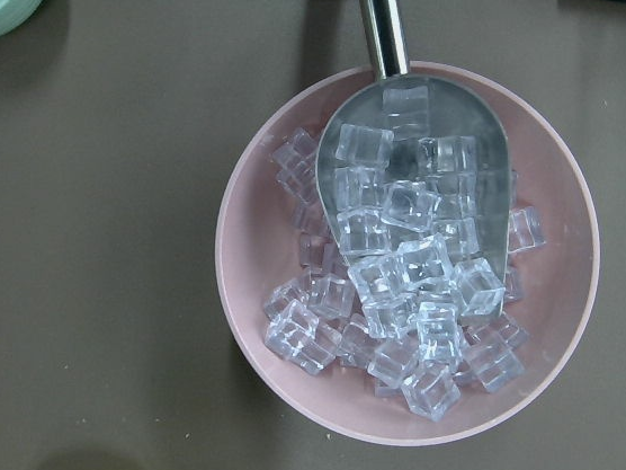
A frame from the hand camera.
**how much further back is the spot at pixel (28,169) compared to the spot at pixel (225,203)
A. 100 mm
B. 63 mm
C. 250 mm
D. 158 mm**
A

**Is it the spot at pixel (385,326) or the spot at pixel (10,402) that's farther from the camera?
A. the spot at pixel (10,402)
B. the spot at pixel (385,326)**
A

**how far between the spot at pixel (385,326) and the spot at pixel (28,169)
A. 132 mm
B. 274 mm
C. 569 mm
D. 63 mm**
B

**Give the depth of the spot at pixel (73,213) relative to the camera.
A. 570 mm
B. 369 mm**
B

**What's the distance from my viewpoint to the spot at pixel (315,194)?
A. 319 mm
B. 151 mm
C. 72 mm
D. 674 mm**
A

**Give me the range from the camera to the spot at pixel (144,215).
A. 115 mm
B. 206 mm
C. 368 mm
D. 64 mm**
C

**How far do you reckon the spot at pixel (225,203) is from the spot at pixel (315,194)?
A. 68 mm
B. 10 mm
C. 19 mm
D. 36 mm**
A

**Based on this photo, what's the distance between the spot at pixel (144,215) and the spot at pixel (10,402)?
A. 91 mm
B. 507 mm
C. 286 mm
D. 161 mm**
D

